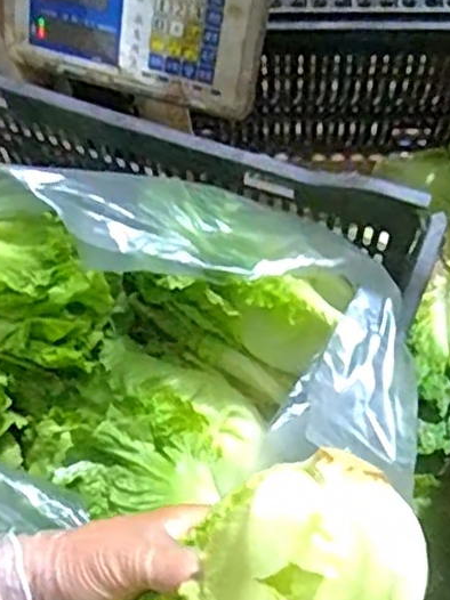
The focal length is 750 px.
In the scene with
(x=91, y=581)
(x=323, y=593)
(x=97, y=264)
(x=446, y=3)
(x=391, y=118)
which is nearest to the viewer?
(x=323, y=593)

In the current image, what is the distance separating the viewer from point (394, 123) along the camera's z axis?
38.43 inches

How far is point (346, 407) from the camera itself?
0.478 metres

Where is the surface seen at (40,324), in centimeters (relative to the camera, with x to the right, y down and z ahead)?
(-16.6, 2.4, 68.6)

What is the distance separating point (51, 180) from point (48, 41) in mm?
226

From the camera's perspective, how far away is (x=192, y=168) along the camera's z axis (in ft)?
2.345

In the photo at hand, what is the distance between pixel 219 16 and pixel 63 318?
0.984 feet

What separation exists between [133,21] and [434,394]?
0.491m

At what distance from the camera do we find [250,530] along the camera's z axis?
278mm

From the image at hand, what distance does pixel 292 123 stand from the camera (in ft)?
3.357

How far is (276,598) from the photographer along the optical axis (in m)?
0.278

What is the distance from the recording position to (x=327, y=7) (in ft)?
2.772

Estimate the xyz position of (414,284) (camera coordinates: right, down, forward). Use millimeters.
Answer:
(150, -11, 590)

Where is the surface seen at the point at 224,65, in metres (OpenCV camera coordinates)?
(0.000, -0.208, 0.695)

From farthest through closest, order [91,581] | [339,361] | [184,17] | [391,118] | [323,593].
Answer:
[391,118] → [184,17] → [339,361] → [91,581] → [323,593]

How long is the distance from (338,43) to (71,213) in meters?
0.442

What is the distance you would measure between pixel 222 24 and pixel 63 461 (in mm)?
402

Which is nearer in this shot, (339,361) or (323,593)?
(323,593)

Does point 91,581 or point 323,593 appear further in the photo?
point 91,581

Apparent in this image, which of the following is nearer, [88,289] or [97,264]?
[97,264]

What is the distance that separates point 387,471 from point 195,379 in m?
0.287

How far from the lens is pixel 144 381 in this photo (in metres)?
0.705

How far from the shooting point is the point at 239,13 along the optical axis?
675 millimetres
